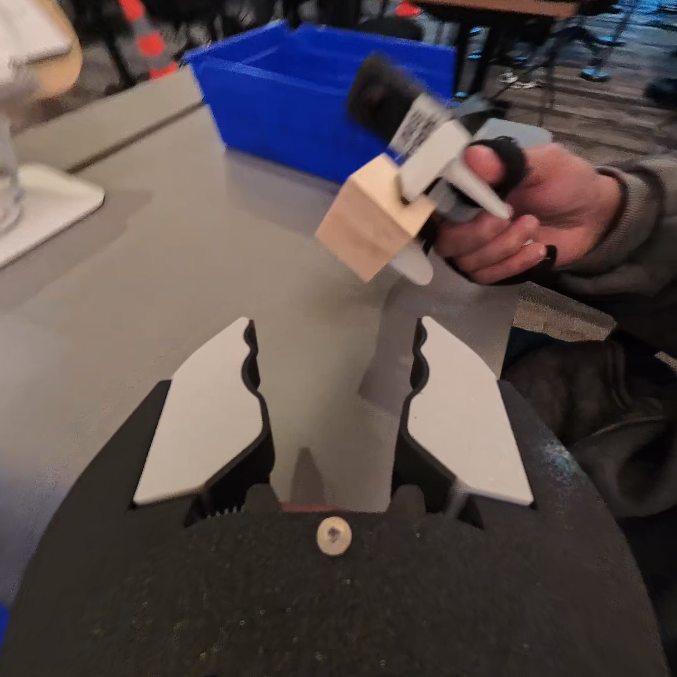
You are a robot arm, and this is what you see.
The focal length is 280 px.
Input: Is the distance from the camera to point (648, 526) greater than the distance to point (587, 270)? Yes or no?
Output: No.
Input: Determine whether point (504, 99) is positioned farther from the camera than point (480, 264). Yes or no?
Output: Yes.
Input: How much distance separates the camera from point (211, 273)? [millimeters]
Output: 293 mm.
Input: Estimate the distance from the camera to point (101, 82). [millimeters]
Output: 2425 mm.
Input: Estimate how far from the lens point (47, 31) is. [millimeters]
Output: 259 mm.
Input: So how far is point (47, 31) from point (648, 526)? [millimeters]
Output: 622 mm.
